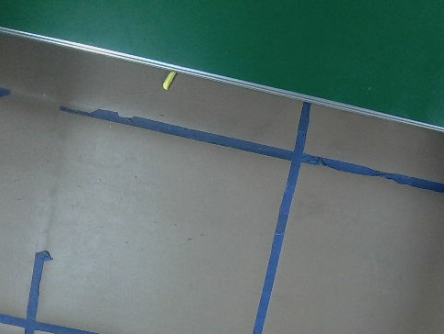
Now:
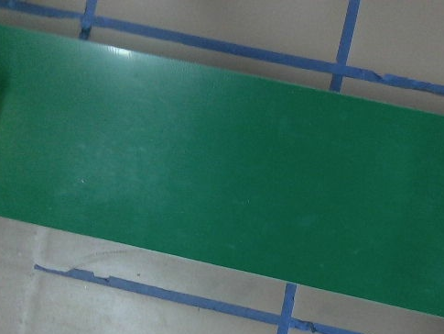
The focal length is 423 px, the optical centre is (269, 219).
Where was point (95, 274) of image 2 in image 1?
[119, 114]
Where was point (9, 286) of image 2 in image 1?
[35, 127]
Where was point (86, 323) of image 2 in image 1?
[112, 161]
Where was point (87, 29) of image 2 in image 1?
out of view
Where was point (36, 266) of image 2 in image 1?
[61, 107]
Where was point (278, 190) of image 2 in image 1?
[301, 11]
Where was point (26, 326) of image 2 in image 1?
[53, 165]
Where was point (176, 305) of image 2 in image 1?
[197, 142]
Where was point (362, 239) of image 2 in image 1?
[374, 57]
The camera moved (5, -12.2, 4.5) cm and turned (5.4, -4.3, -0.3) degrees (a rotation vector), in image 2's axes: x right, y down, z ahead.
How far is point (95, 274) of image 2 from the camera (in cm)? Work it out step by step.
Same point in image 1: (119, 114)
Lens distortion: small
With the camera's turn undone = (119, 114) rotated by (-5.4, 4.3, 0.3) degrees = (157, 157)
Shift in y = 157 - 274 = -117 px
Pixels from centre = 157 - 219 = -62 px
Depth = (focal length * move down - pixels from centre * move ahead) / shift = (423 * (-12.2) - (-62) * 4.5) / (-117) = (-5160.6 - (-279)) / (-117) = -4881.6 / (-117) = 41.7 cm
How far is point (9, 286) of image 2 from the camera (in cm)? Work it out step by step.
Same point in image 1: (35, 127)
Lens distortion: small
With the camera's turn undone = (35, 127) rotated by (-5.4, 4.3, 0.3) degrees = (78, 170)
Shift in y = 170 - 286 = -116 px
Pixels from centre = 170 - 219 = -49 px
Depth = (focal length * move down - pixels from centre * move ahead) / shift = (423 * (-12.2) - (-49) * 4.5) / (-116) = (-5160.6 - (-220.5)) / (-116) = -4940.1 / (-116) = 42.6 cm
